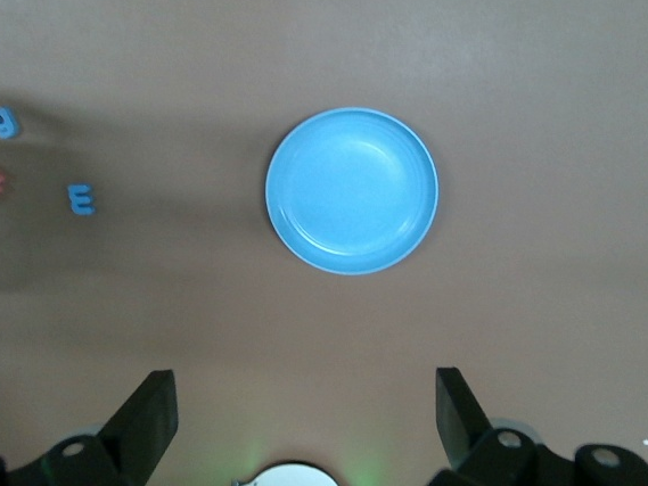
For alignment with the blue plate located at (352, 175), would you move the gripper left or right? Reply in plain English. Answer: For alignment with the blue plate, the direction of travel is right.
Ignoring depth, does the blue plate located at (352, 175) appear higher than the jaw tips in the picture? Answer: Yes.
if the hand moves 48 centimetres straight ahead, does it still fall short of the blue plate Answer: no
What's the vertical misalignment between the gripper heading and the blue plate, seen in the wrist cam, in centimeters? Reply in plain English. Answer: Viewed through the wrist-mounted camera, the blue plate is displaced vertically from the gripper's boresight by 6.4 centimetres up.
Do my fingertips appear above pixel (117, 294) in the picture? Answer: No.
